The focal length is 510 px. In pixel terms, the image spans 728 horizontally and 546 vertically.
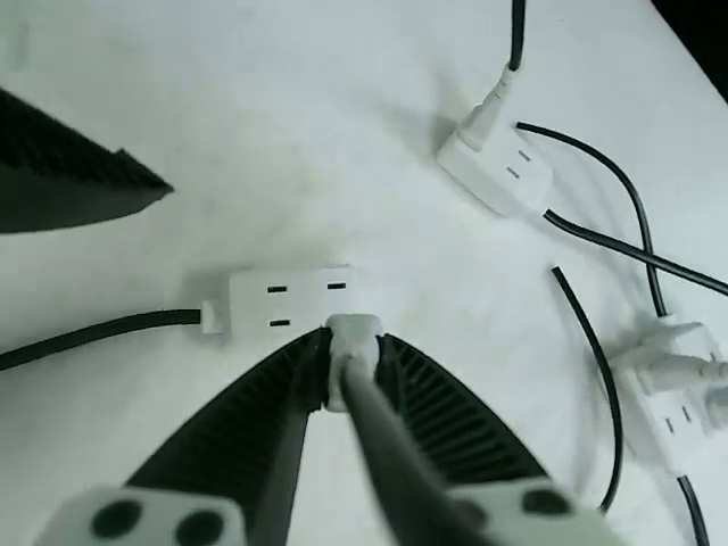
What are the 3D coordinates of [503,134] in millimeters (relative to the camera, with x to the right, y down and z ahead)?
(58, -62, 231)

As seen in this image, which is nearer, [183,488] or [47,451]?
[183,488]

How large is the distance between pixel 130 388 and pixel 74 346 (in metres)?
0.022

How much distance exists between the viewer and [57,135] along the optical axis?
94 millimetres

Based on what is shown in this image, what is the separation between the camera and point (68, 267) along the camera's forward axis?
0.175m

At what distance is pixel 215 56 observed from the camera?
0.214 m

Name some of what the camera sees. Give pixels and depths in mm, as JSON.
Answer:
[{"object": "white two-prong plug", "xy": [354, 330], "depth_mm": 129}, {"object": "white outlet block", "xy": [286, 300], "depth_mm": 183}]

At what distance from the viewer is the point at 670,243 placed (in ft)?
0.936

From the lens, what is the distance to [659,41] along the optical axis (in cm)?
32.7

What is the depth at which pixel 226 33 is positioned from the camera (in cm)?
21.8

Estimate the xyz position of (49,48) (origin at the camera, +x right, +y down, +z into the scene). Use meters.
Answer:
(-0.121, -0.084, 0.190)

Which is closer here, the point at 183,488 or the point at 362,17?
the point at 183,488

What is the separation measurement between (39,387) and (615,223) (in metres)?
0.267

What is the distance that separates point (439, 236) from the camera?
0.759ft

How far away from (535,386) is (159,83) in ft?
0.665

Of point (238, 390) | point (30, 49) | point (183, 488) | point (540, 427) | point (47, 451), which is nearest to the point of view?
point (183, 488)

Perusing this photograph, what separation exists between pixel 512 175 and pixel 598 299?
8.1cm

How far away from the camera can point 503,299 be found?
236 millimetres
